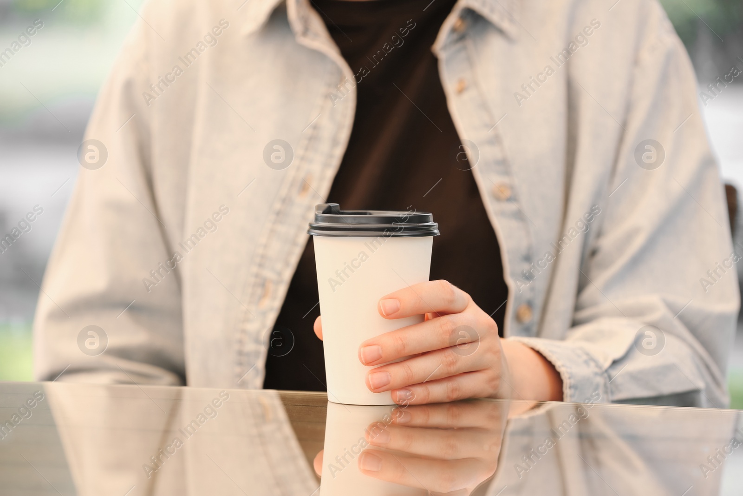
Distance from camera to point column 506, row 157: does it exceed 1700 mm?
no

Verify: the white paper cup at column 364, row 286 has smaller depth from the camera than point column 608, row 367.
yes

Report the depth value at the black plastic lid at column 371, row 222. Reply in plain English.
About 627 mm from the camera.

